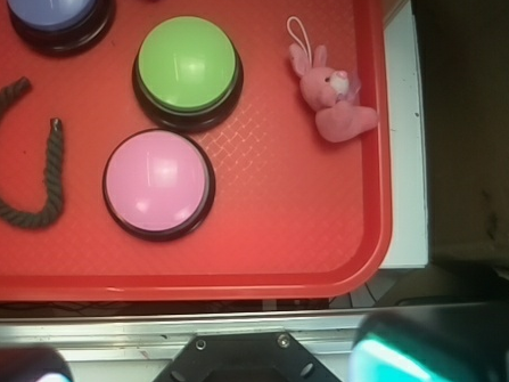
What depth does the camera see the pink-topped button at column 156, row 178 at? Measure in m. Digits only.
0.267
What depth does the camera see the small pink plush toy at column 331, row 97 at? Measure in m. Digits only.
0.276
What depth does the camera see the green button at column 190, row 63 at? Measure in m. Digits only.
0.267
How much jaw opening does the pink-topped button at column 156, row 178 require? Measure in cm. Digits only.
7.9
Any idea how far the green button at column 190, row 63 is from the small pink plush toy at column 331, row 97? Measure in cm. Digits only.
10.7
